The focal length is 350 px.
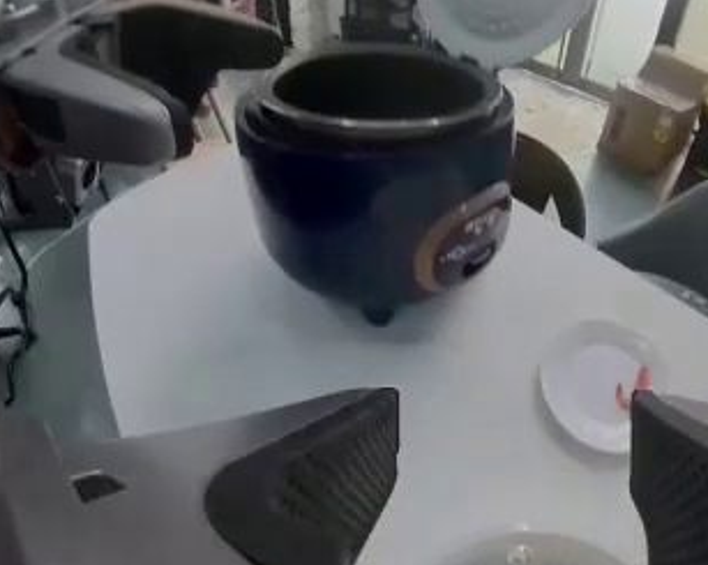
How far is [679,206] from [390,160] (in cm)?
71.2

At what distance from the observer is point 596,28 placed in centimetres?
226.6

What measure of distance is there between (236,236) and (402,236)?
13.37 inches

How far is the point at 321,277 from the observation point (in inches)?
13.33

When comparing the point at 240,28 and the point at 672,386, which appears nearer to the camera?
the point at 240,28

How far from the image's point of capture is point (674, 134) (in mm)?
1489

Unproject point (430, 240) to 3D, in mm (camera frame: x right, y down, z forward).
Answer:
(63, -35, 297)

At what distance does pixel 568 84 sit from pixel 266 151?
3.960 m

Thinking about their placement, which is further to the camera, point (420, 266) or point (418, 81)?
point (418, 81)

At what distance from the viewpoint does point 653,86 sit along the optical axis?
1582mm

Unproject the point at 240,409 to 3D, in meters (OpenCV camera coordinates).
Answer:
(-0.119, 0.127, 0.380)

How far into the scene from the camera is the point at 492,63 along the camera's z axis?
0.324 meters

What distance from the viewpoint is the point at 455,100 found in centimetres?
35.6

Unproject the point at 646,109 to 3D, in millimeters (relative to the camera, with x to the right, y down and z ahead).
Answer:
(1788, -1118, 1508)

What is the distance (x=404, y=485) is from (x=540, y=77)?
418.5 centimetres

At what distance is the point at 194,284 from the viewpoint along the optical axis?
19.75 inches

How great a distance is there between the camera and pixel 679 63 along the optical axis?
1.408 meters

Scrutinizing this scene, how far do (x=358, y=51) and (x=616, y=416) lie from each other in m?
0.511

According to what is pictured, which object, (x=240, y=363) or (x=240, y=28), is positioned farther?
(x=240, y=363)

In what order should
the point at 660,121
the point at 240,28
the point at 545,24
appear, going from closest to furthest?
the point at 240,28 → the point at 545,24 → the point at 660,121

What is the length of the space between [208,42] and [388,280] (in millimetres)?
223

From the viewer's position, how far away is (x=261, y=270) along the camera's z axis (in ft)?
1.636

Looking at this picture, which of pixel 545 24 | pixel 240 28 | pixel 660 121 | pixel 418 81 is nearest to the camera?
pixel 240 28
